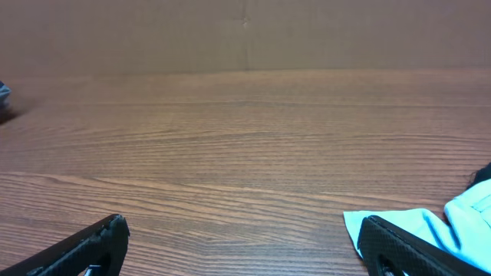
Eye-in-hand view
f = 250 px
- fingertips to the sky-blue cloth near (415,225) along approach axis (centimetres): 12
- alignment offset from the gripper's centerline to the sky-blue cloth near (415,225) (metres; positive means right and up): (+0.17, -0.11)
